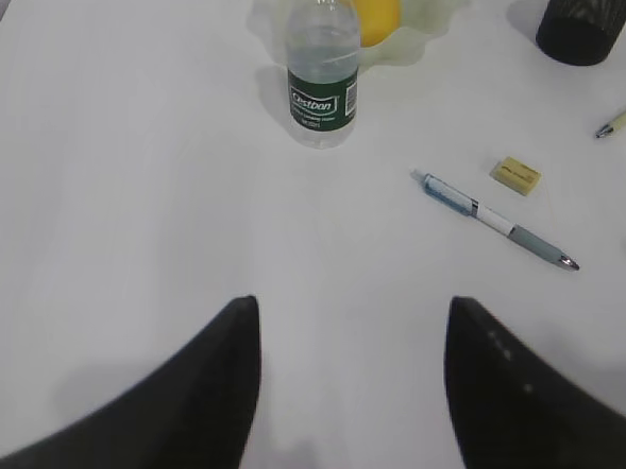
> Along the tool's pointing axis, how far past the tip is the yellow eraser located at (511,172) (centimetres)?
Around 32.4 centimetres.
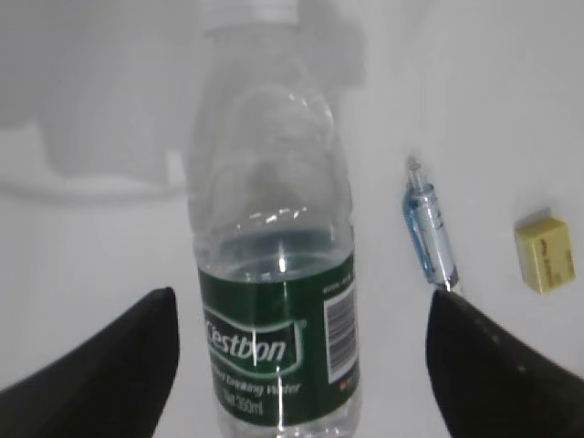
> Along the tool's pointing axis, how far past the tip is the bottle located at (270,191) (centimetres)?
Around 7.9 centimetres.
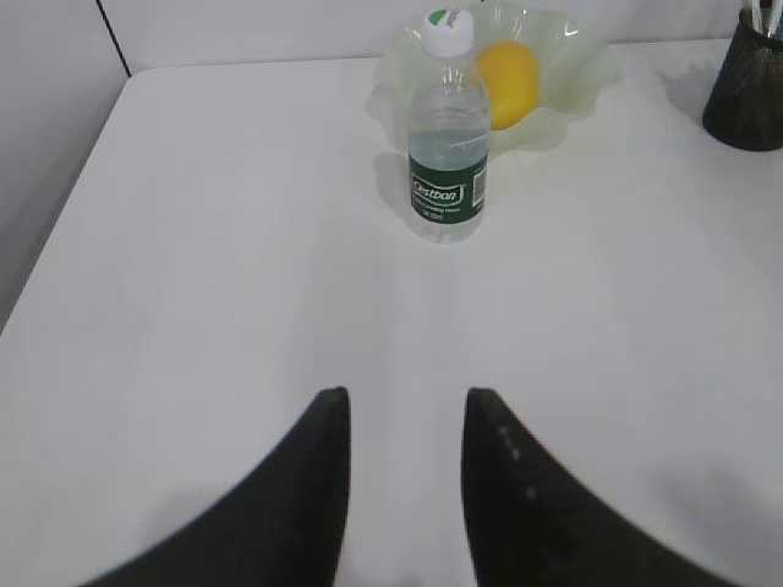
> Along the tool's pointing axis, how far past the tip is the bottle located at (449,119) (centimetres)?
Around 30.7 centimetres.
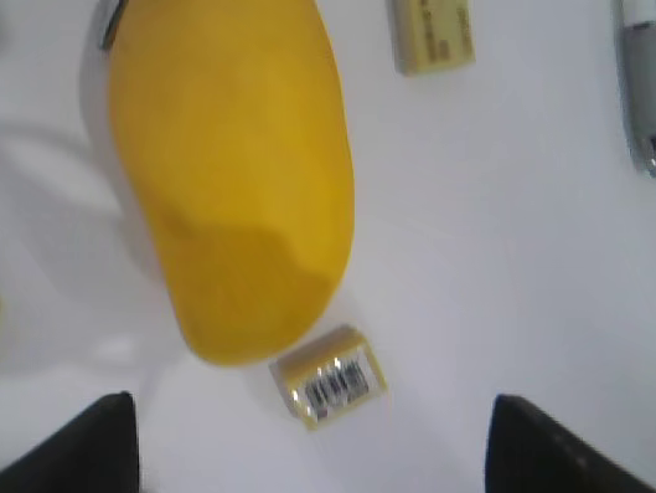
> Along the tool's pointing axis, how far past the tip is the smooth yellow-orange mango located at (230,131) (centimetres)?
Around 5.3 centimetres.
